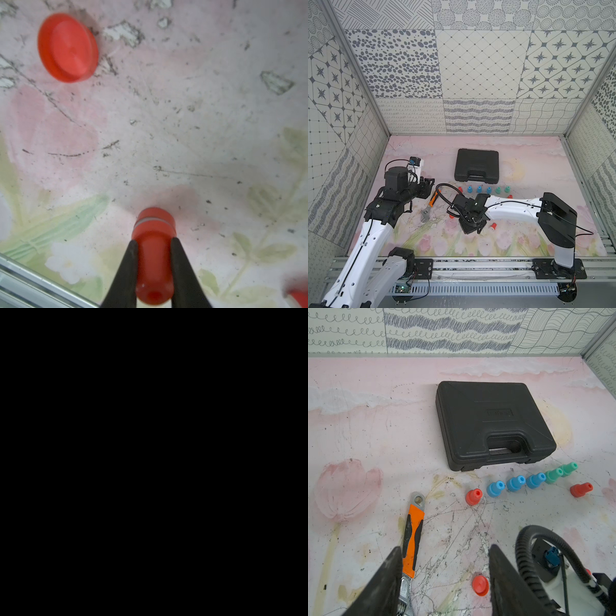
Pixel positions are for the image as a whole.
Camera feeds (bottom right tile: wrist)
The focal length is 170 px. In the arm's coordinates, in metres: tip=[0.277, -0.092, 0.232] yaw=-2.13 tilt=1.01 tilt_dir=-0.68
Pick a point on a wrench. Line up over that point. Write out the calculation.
Wrench: pixel (414, 536)
Where the gripper would land: (421, 562)
Error right in the picture ≈ -0.015 m
Error up in the picture ≈ 0.035 m
Picture right, in the arm's axes = (cos(yaw), sin(yaw)) = (cos(-2.13), sin(-2.13)) = (-0.531, -0.848)
Picture up, in the arm's axes = (-sin(yaw), cos(yaw)) = (0.848, -0.531)
Move = error right × picture right + error up × picture up = -0.015 × (-0.531, -0.848) + 0.035 × (0.848, -0.531) = (0.038, -0.006) m
Target = tip + move = (0.277, -0.092) + (0.038, -0.006) = (0.315, -0.098) m
Length of the move = √(0.038² + (-0.006)²) = 0.038 m
Lined up to begin with (within 0.02 m)? 0.038 ≥ 0.02, so no
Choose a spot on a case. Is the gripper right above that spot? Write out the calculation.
Case: pixel (494, 422)
Where the gripper would land: (421, 562)
Error right in the picture ≈ 0.127 m
Error up in the picture ≈ 0.234 m
Picture right, in the arm's axes = (cos(yaw), sin(yaw)) = (cos(-2.13), sin(-2.13)) = (-0.531, -0.848)
Picture up, in the arm's axes = (-sin(yaw), cos(yaw)) = (0.848, -0.531)
Move = error right × picture right + error up × picture up = 0.127 × (-0.531, -0.848) + 0.234 × (0.848, -0.531) = (0.131, -0.232) m
Target = tip + move = (0.277, -0.092) + (0.131, -0.232) = (0.408, -0.324) m
Length of the move = √(0.131² + (-0.232)²) = 0.266 m
Lined up (within 0.02 m)? 0.266 ≥ 0.02, so no
